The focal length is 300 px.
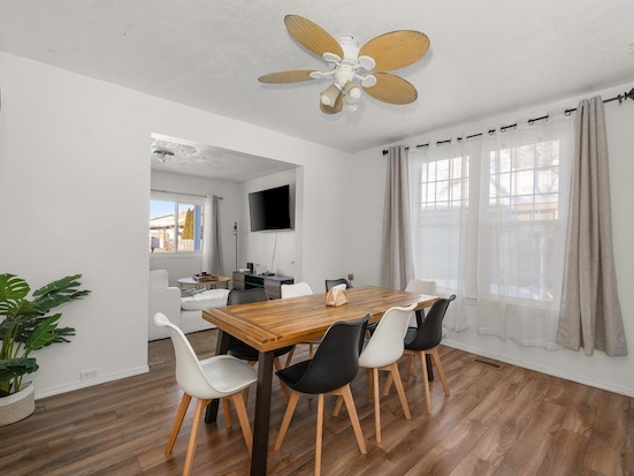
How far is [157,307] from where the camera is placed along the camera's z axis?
12.0 feet

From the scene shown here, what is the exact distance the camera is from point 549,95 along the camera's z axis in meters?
2.71

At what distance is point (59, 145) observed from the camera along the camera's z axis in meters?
2.59

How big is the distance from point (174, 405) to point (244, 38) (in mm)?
2736

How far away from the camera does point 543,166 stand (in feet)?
9.28

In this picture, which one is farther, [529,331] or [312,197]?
[312,197]

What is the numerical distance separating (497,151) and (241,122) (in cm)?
291

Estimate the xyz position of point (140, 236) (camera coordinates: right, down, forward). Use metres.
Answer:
(-1.65, -0.01, 2.96)

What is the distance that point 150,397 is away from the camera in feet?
8.27

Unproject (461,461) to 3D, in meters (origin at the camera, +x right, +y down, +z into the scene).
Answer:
(0.85, 1.31, 1.73)

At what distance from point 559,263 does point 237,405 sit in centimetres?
299

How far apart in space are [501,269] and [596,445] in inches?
63.7

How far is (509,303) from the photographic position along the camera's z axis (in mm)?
3056

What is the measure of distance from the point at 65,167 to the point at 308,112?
226 cm

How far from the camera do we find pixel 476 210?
3.37 meters

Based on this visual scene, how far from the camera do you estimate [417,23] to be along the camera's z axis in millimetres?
1862

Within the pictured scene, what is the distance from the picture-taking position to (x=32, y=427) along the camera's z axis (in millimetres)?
2139

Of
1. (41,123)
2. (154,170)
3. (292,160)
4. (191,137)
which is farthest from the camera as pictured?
(154,170)

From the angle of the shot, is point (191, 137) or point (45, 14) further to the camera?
point (191, 137)

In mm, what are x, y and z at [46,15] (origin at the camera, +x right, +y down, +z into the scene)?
(-1688, -1393, 1996)

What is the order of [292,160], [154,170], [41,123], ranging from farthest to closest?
[154,170], [292,160], [41,123]

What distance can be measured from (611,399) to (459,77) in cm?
295

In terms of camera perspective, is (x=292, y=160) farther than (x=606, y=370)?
Yes
